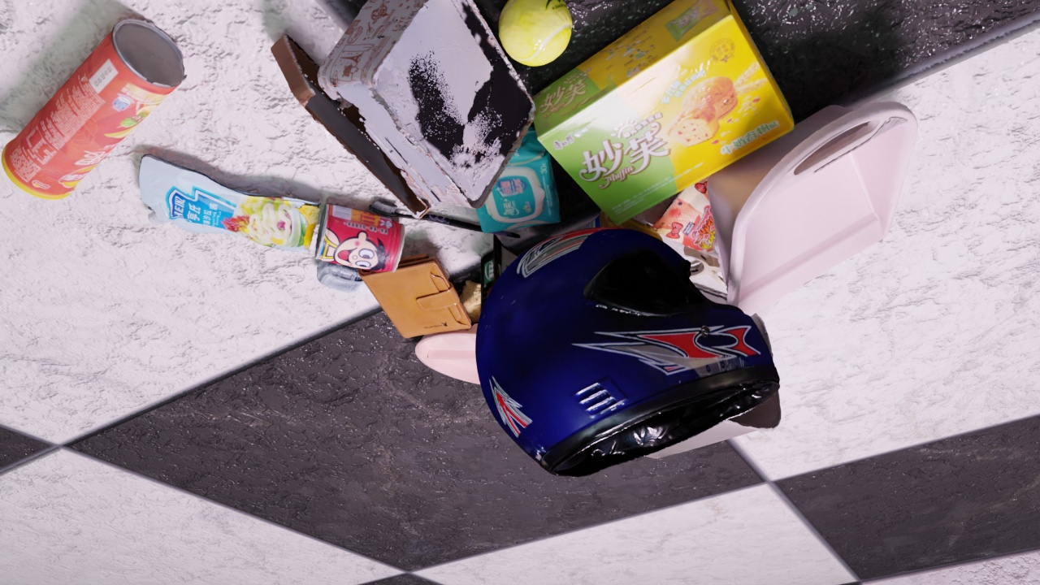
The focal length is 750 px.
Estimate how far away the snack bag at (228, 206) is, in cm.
84.9
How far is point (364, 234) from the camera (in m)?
0.843
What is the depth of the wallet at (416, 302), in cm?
95.8
